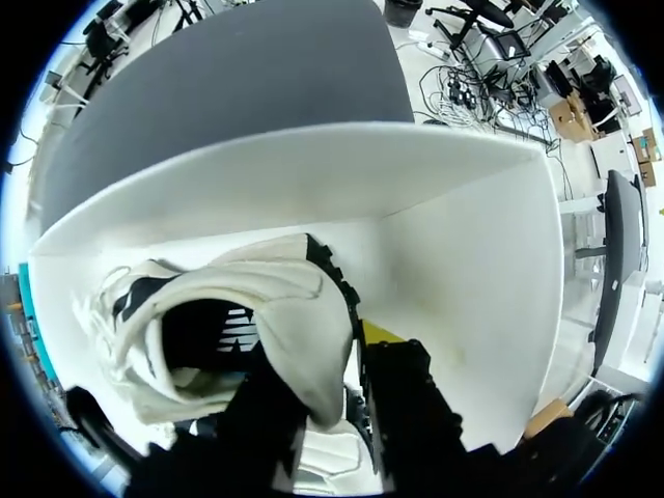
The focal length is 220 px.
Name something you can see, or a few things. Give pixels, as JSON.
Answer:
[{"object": "shoe", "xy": [260, 296]}]

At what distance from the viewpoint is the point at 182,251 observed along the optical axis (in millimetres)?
163

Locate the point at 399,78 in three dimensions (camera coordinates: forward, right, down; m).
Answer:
(0.174, 0.063, -0.171)

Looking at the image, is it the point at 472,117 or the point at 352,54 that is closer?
the point at 352,54

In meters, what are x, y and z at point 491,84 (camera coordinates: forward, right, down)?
(0.839, 0.950, -0.986)

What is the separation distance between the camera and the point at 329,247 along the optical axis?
16.6 cm

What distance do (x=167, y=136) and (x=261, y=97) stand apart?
11.9 cm

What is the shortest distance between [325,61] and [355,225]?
7.06 inches

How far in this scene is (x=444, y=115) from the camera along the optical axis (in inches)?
37.12

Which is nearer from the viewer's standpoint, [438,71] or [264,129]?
[264,129]

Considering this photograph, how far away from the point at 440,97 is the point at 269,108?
122.5cm

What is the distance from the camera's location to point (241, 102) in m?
0.17

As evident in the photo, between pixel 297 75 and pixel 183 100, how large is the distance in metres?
0.14

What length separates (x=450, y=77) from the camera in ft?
3.09

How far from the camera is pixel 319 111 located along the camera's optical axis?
0.17 m

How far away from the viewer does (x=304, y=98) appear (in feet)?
0.56

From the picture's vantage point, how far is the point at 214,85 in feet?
0.55
